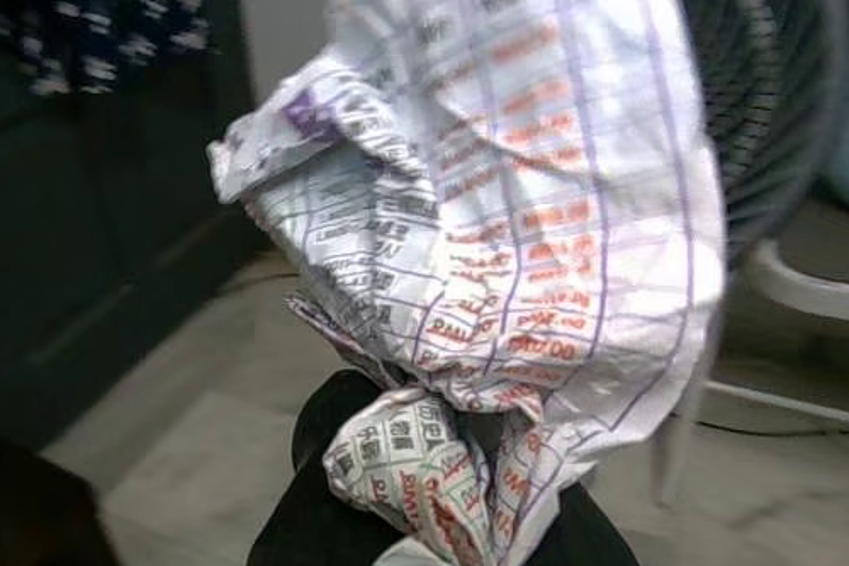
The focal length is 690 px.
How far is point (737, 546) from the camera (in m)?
0.902
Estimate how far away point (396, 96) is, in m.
0.074
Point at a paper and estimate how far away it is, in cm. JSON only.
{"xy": [483, 179], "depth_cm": 7.0}
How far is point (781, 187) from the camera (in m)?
0.371
